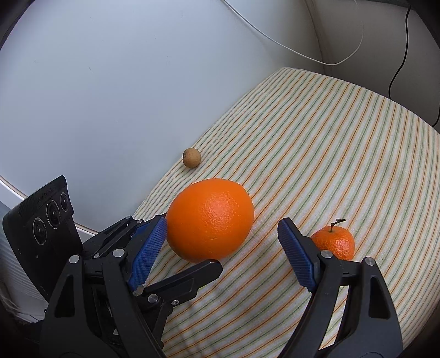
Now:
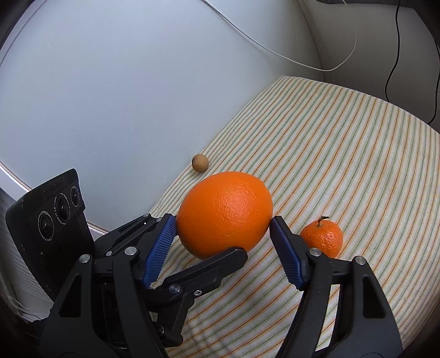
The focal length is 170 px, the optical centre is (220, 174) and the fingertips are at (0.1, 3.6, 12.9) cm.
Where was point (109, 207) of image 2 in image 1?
[96, 207]
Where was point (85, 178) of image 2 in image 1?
[72, 180]
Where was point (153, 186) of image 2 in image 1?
[141, 183]
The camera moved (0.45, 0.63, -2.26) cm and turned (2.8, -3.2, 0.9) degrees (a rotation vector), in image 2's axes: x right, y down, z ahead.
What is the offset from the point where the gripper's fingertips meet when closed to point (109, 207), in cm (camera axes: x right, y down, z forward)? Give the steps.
In image 1: (96, 207)
Lens distortion: too large to triangulate
Depth by eye ≈ 23.7 cm
Right of the camera ≈ -18.8 cm
Down from the camera ≈ 5.7 cm
Offset = (right, down, depth) − fingertips = (-18.8, 5.7, 23.7) − (0.1, 3.6, 12.9) = (-18.9, 2.1, 10.8) cm
Is that point where the fingertips would close? no
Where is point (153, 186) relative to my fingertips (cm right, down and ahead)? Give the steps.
In image 1: (141, 183)
Lens distortion: small
Corrected for the turn = (141, 183) rotated by (-2.8, 3.2, -0.9) degrees = (152, 192)
Disparity in y = 192 − 186 = 6 px, too small to triangulate
Depth by eye ≈ 26.4 cm
Right of the camera ≈ -11.0 cm
Down from the camera ≈ 2.0 cm
Offset = (right, down, depth) − fingertips = (-11.0, 2.0, 26.4) − (0.1, 3.6, 12.9) = (-11.1, -1.6, 13.5) cm
Is that point where the fingertips would close? no
